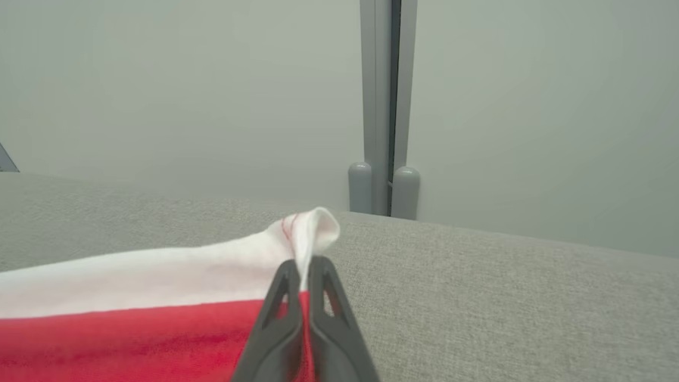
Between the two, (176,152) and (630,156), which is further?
(176,152)

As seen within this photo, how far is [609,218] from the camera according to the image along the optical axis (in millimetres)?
541

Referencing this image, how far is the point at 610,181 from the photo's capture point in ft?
1.70

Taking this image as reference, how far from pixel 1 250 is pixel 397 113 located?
48.7 cm

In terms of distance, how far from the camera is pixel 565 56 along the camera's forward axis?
464mm

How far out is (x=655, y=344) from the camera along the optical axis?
201mm

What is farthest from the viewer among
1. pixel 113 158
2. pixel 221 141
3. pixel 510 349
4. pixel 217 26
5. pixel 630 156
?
pixel 113 158

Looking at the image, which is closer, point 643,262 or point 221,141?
point 643,262

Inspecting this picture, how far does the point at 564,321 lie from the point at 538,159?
363 millimetres

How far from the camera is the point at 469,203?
596mm

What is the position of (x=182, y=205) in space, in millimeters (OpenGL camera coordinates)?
(-151, -13, -344)

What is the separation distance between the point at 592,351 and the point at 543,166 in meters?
0.38

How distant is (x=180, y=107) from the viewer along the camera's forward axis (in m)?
0.67

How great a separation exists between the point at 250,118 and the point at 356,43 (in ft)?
0.70

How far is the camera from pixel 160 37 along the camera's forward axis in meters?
0.61

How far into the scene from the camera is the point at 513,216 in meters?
0.59

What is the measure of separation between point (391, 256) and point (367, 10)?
1.180 feet

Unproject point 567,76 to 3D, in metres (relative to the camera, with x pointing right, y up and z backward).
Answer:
(0.259, 0.131, -0.473)

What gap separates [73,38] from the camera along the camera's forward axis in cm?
65.9

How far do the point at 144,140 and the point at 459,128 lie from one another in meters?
0.59

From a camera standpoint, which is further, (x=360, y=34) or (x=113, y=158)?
(x=113, y=158)

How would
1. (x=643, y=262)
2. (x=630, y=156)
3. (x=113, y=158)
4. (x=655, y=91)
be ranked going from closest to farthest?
(x=643, y=262)
(x=655, y=91)
(x=630, y=156)
(x=113, y=158)

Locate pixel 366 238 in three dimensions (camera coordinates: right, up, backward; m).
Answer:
(0.020, -0.037, -0.289)
